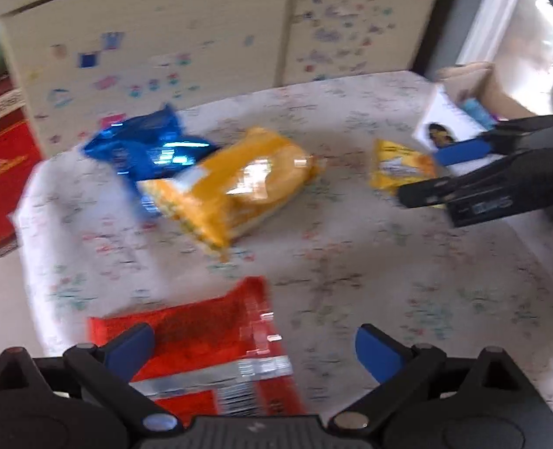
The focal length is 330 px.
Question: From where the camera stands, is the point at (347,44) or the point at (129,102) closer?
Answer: The point at (129,102)

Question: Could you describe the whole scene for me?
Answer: Several shiny packets in red, gold and blue lie on a white surface with a faint floral pattern. On the right, a black gripper with blue pads is by a small yellow packet near an open box, and more black and blue gripper parts show along the bottom edge. A pale panel with colourful marks stands at the back.

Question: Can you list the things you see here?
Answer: There are red, gold and blue shiny wrapped packets, a small yellow packet, a patterned white cloth, an open box and black gripper parts with blue pads.

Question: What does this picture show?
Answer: It shows colourful shiny packets on a floral-patterned white surface, with black and blue gripper parts at the bottom and right.

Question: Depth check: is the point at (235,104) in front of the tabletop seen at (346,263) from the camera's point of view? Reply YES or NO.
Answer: NO

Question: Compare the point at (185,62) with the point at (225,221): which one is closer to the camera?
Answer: The point at (225,221)

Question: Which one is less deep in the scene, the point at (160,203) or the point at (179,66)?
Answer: The point at (160,203)

